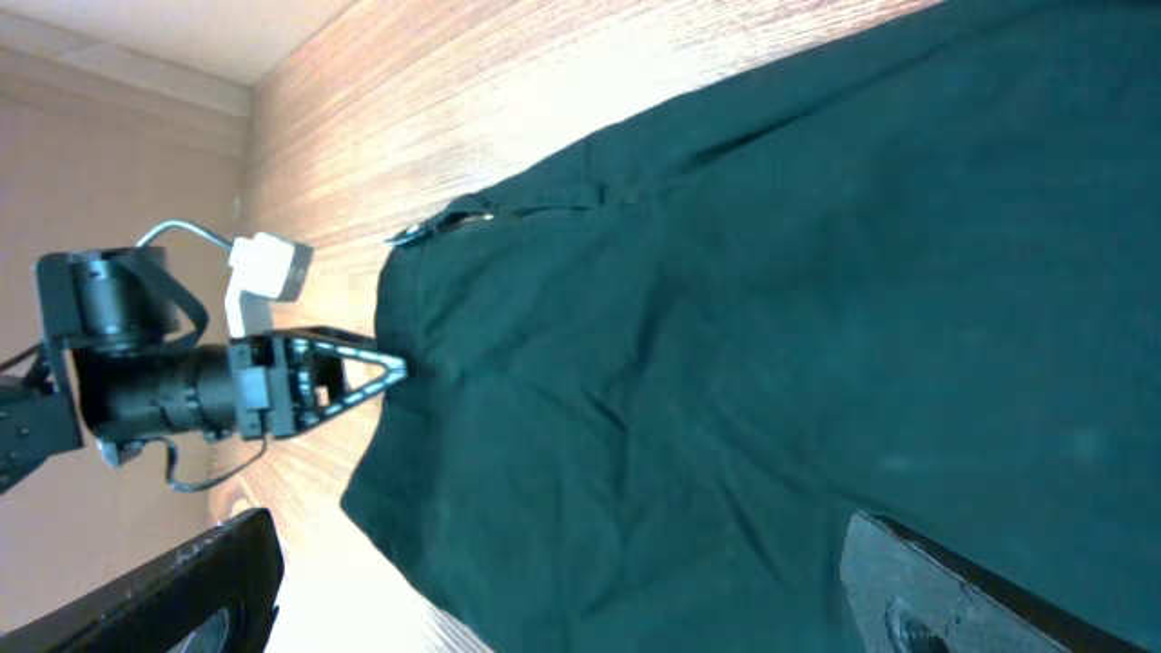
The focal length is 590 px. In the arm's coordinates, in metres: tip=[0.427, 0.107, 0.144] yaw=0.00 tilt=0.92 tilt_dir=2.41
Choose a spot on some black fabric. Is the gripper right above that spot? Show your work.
Black fabric: at (788, 316)
Where the gripper would land: (884, 469)
Gap right in the image ≈ -0.032 m
Gap up in the image ≈ 0.056 m
Image right, in the arm's axes = (cos(yaw), sin(yaw)) = (cos(0.00), sin(0.00)) = (1.000, 0.000)
Image up, in the arm's axes = (-sin(yaw), cos(yaw)) = (0.000, 1.000)
Move = gap right × image right + gap up × image up = -0.032 × (1.000, 0.000) + 0.056 × (0.000, 1.000) = (-0.032, 0.056) m
Goal = tip + move = (0.427, 0.107) + (-0.032, 0.056) = (0.395, 0.163) m
Distance to move = √((-0.032)² + 0.056²) = 0.064 m
Lined up (within 0.02 m)? 0.064 ≥ 0.02, so no
